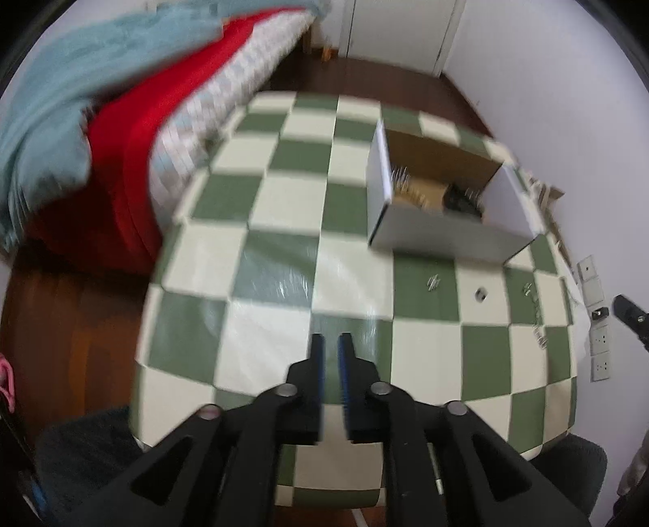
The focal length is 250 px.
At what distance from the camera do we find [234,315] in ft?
0.676

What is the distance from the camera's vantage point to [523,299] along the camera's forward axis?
9.41 inches

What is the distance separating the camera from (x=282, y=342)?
201 mm

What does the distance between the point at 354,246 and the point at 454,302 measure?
0.119m

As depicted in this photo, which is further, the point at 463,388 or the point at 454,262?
the point at 454,262

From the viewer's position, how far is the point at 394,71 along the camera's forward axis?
1.463 m

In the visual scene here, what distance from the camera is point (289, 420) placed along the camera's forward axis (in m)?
0.067

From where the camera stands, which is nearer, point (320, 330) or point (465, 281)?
point (320, 330)

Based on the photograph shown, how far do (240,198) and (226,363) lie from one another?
17.4cm

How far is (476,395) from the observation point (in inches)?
7.55

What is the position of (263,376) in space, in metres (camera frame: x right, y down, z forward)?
(-0.052, 0.084, 0.188)

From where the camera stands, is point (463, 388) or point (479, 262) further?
point (479, 262)

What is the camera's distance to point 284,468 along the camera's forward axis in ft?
0.513

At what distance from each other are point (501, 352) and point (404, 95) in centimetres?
165.6

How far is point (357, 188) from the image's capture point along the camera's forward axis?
27.6 centimetres

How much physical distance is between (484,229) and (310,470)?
10.27 inches

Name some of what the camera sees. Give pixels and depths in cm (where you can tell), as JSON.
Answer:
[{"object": "dark stool", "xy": [81, 437]}, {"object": "box", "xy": [441, 238], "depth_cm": 21.7}]

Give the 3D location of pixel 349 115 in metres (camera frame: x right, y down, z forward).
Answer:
(0.036, -0.259, 0.343)
